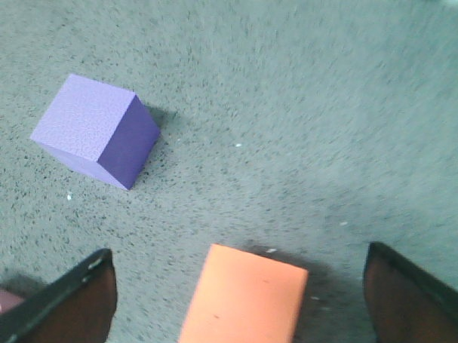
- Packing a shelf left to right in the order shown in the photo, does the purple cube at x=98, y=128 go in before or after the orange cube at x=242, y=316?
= before
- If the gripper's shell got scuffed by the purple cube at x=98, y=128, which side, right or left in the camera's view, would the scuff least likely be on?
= right
